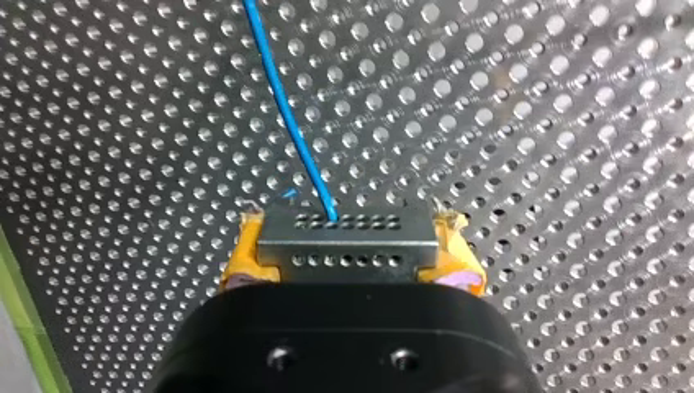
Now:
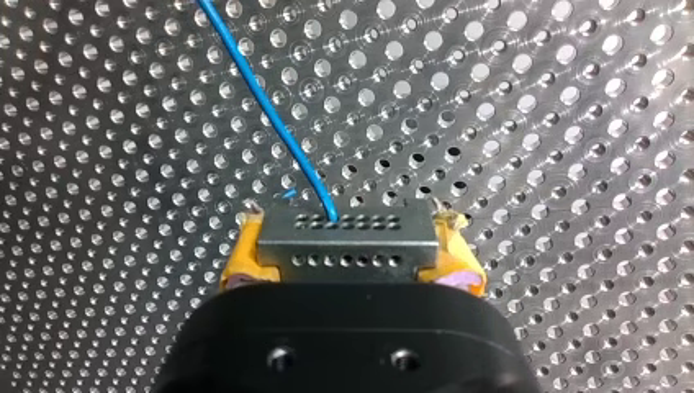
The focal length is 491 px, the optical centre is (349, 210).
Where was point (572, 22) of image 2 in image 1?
out of view
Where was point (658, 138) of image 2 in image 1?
out of view
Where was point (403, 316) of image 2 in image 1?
on the gripper
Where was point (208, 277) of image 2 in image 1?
hidden
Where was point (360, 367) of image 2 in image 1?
on the gripper
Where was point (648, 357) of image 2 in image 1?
out of view
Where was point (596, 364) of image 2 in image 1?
out of view
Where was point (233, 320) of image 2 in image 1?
on the gripper
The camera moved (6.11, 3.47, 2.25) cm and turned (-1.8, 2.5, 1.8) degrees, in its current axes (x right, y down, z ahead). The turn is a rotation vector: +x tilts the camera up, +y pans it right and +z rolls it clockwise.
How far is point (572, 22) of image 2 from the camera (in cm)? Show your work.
Match in image 1: out of view, so can't triangulate
Estimated depth ≈ 22.9 cm
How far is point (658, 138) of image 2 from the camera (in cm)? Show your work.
Match in image 1: out of view, so can't triangulate
Estimated depth ≈ 24.1 cm
